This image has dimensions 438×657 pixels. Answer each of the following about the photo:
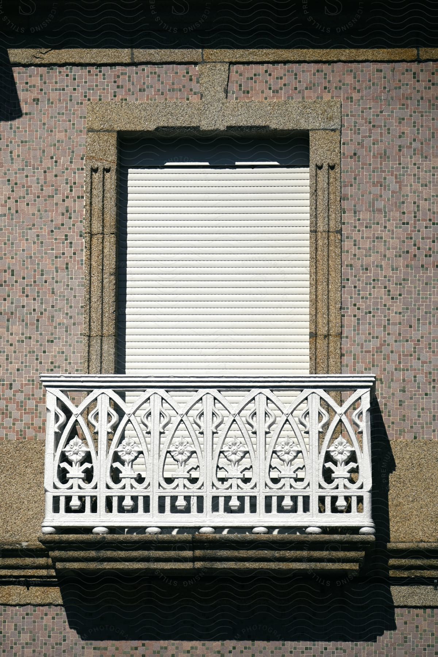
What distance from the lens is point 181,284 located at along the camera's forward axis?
19.2 metres

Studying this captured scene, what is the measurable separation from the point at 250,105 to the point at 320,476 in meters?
4.45

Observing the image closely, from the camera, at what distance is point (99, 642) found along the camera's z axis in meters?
17.9

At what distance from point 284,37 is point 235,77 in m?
0.68

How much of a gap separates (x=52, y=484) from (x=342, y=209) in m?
4.42

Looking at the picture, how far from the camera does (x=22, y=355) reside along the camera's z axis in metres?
18.9

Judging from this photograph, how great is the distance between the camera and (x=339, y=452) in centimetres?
1677

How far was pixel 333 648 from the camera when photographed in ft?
58.1

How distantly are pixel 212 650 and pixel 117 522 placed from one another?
1.90 metres

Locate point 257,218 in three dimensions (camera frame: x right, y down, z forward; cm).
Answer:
(40, -115, 1934)

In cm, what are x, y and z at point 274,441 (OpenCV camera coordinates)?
(50, 102, 1678)

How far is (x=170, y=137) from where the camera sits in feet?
64.0

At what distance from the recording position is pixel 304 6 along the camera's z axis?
63.9ft

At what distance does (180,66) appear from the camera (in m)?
19.5

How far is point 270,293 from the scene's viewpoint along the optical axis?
63.0 feet

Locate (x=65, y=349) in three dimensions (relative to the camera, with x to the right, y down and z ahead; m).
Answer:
(-1.57, 0.21, 18.91)

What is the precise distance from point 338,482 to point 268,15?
17.9 feet

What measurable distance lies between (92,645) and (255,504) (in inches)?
82.8
